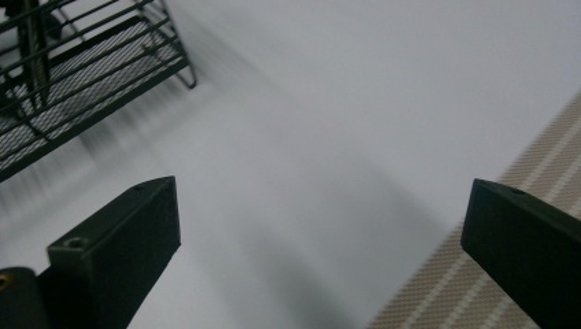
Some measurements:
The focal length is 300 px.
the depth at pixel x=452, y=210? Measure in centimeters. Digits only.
17.5

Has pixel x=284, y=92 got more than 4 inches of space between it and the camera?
yes

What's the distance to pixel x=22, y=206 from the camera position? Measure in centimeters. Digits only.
20.6

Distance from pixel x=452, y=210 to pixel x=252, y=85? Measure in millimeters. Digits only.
169

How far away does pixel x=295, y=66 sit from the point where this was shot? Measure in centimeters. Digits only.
24.7

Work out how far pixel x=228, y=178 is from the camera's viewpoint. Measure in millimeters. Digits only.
202

